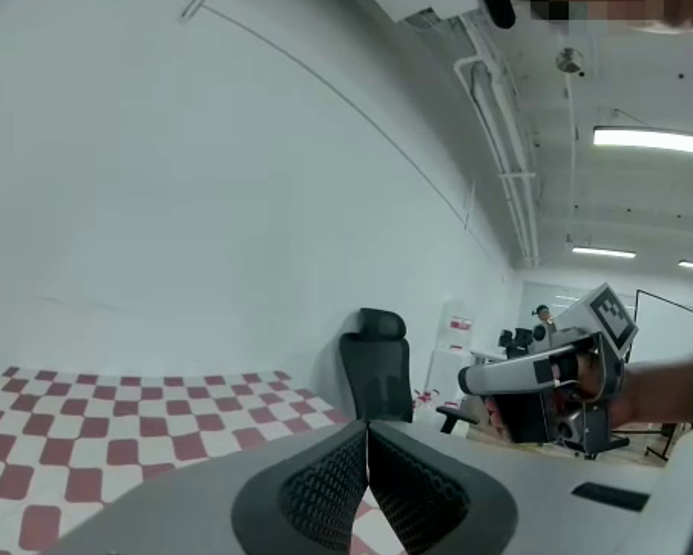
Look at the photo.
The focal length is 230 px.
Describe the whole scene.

The camera looks out over dark gripper fingers toward a red-and-white checkered surface beside a large white wall. A black office chair stands near the middle, and on the right a hand holds a handheld device with a square black-and-white marker on it. Pipes and bright strip lights run along the pale ceiling.

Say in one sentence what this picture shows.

A wide-angle view from a gripper shows a white room with a red-and-white checkered surface, an office chair, and a hand holding another gripper-like device on the right.

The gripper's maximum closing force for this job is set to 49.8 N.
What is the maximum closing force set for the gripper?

The maximum closing force is set to 49.8 N.

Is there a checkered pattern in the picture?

Yes, there is a red-and-white checkered pattern on the left.

depth check: the black office chair seen at (374, 361) vs the spot at (181, 141), which is farther

black office chair seen at (374, 361)

